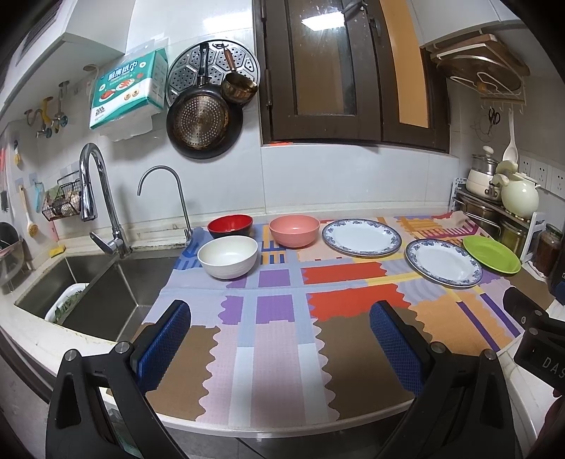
Relative to the patterned mat at pixel <283, 300>, the white bowl at pixel <228, 256> is further back by 4.5 inches.
Relative to the point at <216, 319>, the point at <264, 242> is further back by 9.6 inches.
Relative to the point at <290, 372>, the steel sink at pixel <95, 282> is further back by 8.1 inches.
Of the point at <209, 130> and the point at <301, 322>, the shallower in depth is the point at <301, 322>.
